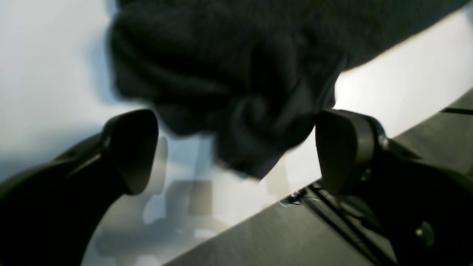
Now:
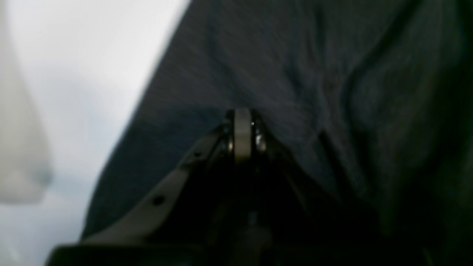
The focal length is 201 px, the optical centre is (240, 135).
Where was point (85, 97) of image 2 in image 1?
out of view
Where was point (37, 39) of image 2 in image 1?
out of view
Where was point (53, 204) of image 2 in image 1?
out of view
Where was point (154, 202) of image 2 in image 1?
on the gripper
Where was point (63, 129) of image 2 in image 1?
out of view
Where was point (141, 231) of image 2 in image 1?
on the gripper
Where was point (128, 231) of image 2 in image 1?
on the gripper
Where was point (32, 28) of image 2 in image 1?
out of view
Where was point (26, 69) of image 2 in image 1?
out of view
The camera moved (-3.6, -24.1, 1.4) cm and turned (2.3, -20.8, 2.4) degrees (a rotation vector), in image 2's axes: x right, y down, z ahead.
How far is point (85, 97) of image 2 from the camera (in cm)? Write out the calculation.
Same point in image 1: out of view, so can't triangulate
Estimated depth ≈ 16.1 cm
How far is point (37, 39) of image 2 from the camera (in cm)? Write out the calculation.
Same point in image 1: out of view, so can't triangulate
Estimated depth ≈ 16.6 cm
